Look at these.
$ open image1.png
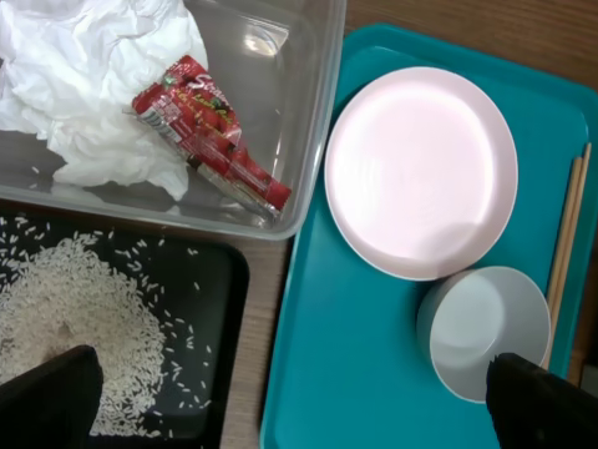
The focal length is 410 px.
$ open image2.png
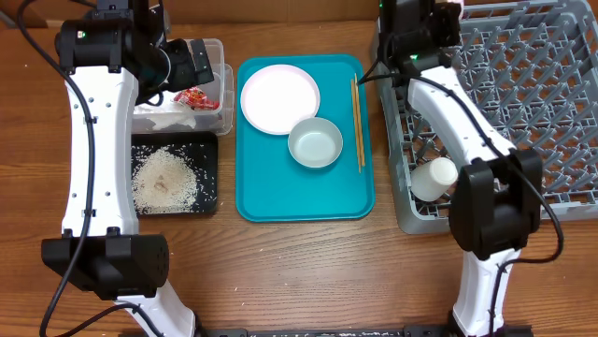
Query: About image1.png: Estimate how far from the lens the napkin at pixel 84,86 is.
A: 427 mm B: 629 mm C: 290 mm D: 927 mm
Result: C
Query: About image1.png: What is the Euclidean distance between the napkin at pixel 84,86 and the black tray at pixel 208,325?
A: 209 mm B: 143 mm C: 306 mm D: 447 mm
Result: A
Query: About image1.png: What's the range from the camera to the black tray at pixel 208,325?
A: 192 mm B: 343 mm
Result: B
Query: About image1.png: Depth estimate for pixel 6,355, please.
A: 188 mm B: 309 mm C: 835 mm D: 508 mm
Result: B
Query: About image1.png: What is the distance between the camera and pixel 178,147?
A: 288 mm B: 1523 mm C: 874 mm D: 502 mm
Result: A
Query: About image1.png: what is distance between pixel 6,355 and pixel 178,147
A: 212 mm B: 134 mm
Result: A
